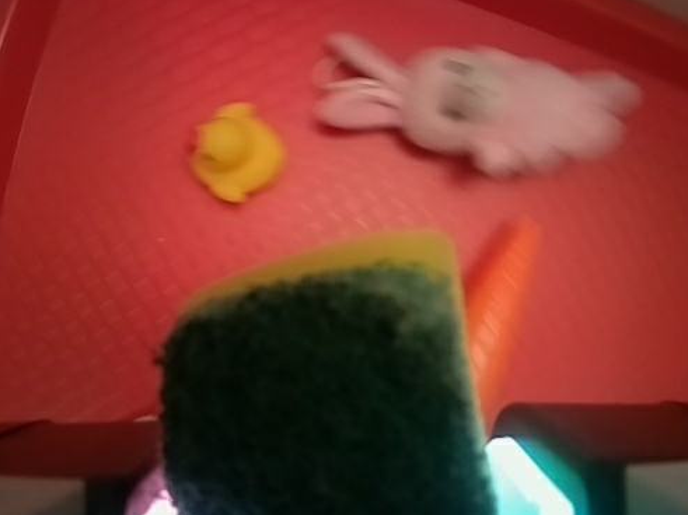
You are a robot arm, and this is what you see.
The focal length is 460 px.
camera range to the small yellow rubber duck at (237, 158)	0.17 metres
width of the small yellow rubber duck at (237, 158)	0.03 metres
